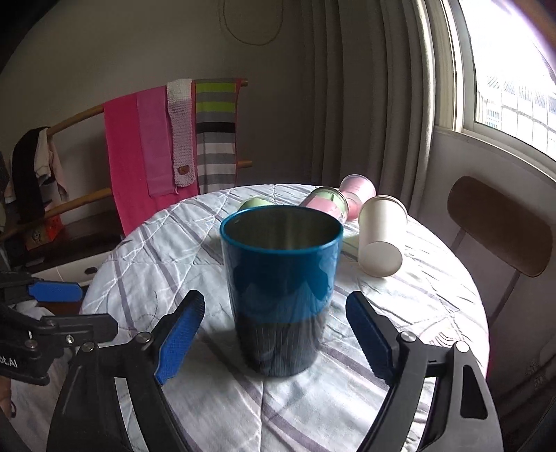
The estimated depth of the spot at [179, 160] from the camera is 37.2 inches.
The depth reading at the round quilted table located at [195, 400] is 4.5 inches.
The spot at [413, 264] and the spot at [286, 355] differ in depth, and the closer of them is the spot at [286, 355].
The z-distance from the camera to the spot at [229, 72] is 41.1 inches.
